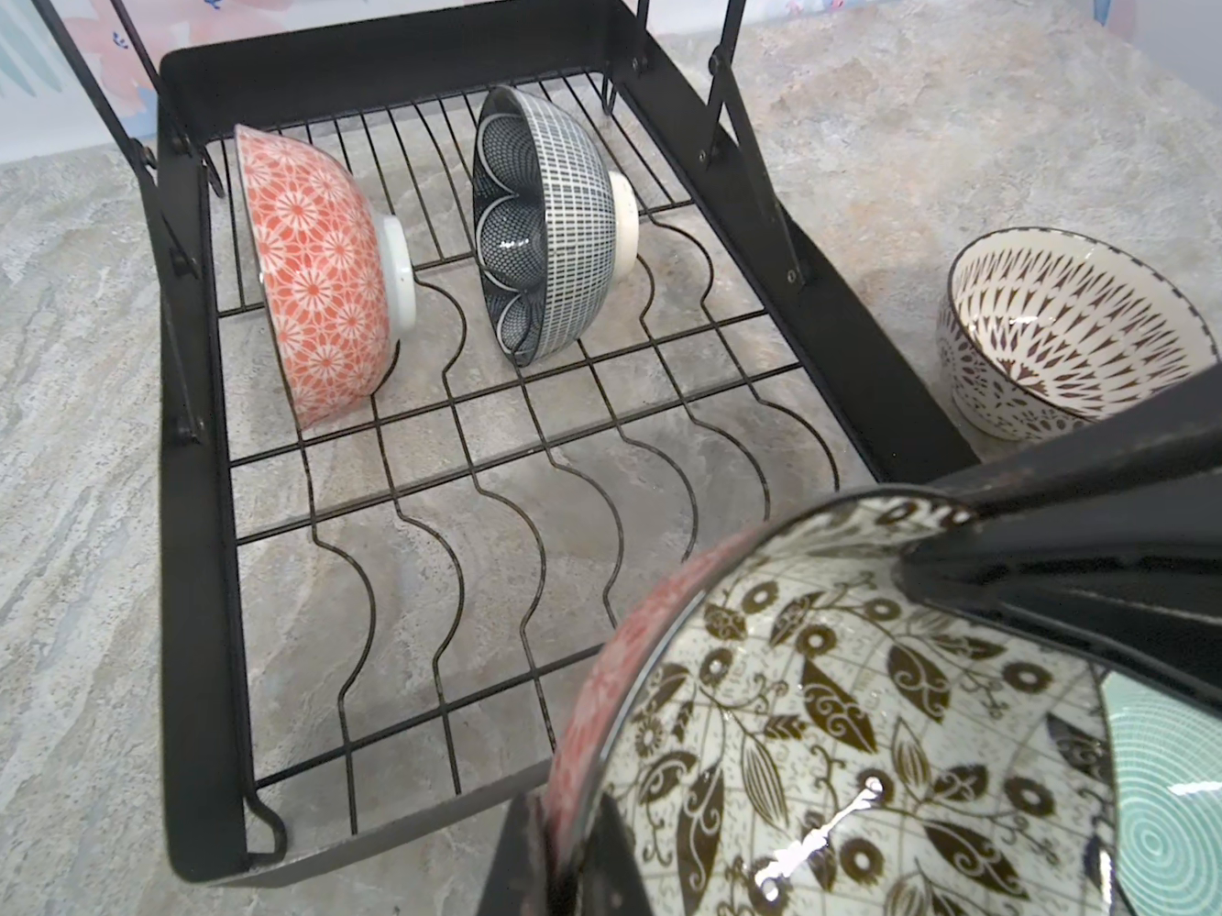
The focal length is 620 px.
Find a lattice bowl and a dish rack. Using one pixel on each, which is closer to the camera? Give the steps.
Lattice bowl: at (1071, 332), depth ~ 31.7 cm
Dish rack: at (411, 557), depth ~ 27.2 cm
Compare the depths: 27.2 < 31.7
Answer: dish rack
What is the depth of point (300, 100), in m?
0.386
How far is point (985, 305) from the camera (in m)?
0.324
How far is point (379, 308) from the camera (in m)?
0.244
